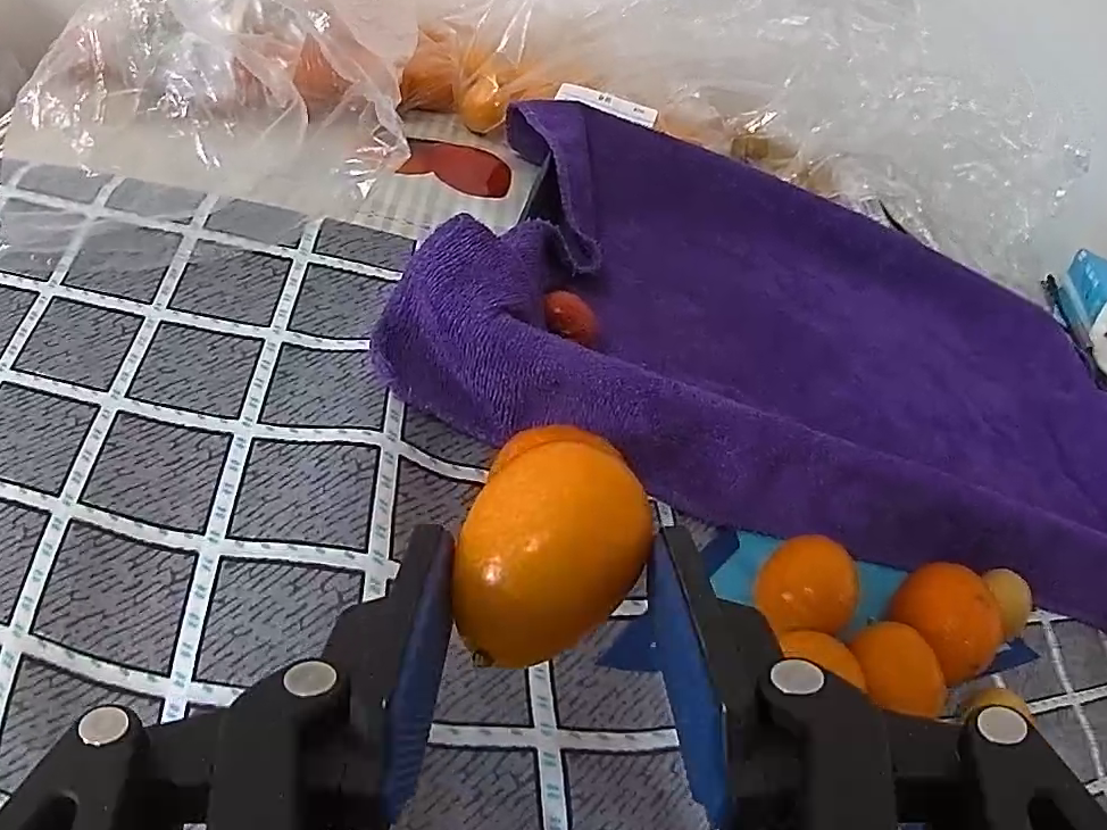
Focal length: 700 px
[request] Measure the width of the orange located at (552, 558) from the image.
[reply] 30 millimeters
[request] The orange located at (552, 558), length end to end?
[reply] 43 millimeters
